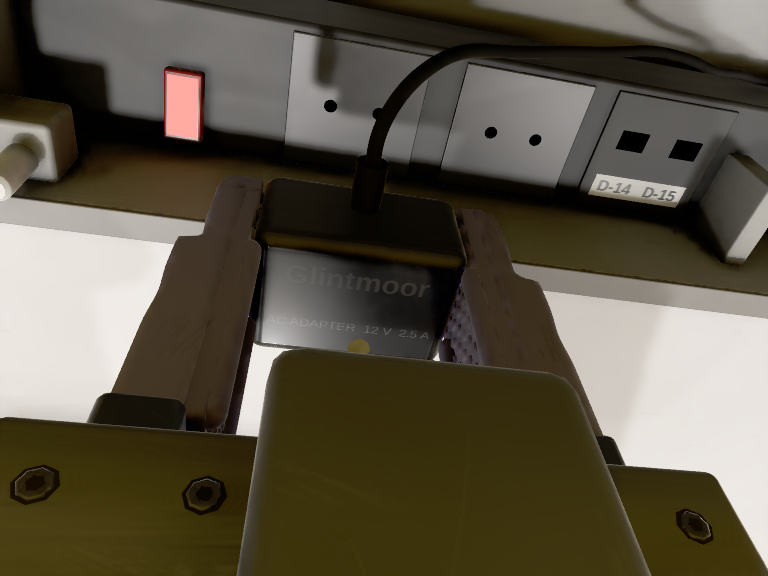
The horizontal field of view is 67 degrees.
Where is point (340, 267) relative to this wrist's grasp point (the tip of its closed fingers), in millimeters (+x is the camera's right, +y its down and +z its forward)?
(-2, 9, -25)

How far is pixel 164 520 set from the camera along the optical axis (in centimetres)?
6.2

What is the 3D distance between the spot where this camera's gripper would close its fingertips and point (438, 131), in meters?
0.097

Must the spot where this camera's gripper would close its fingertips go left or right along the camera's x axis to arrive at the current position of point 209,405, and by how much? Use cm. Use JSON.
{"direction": "left", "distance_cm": 1.9}

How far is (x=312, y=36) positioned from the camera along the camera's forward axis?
0.209 m

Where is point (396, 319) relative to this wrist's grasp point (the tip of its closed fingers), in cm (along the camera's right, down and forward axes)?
(1.1, 2.1, -1.5)

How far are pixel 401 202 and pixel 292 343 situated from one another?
0.148ft

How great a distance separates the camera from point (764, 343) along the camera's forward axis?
24.8 cm

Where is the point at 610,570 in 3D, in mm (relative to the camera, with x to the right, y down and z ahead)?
(17, 21, 43)

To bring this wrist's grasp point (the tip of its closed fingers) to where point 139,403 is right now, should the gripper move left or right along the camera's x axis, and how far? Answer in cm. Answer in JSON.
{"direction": "left", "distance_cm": 2.7}

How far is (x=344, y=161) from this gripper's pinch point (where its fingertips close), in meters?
0.091

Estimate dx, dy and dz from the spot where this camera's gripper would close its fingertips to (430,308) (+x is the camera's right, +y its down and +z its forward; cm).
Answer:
(1.9, 1.9, -1.6)

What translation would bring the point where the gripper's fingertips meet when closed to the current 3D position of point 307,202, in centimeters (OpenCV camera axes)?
(-1.1, -0.7, -1.7)

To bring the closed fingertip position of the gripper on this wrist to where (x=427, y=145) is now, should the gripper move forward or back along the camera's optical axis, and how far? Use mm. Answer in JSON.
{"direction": "forward", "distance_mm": 82}

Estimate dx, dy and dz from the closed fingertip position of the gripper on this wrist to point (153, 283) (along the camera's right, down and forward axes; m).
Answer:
(-0.077, 0.012, 0.057)

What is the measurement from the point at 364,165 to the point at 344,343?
4.5 cm

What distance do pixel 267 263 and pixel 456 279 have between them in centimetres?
4.4

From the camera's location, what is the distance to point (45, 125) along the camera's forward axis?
0.187 metres

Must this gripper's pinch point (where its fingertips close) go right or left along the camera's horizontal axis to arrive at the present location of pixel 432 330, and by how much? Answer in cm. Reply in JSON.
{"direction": "right", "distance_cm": 2.0}

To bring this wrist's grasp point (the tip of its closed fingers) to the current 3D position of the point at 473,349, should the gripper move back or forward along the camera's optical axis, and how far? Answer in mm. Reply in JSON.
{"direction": "back", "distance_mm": 33}
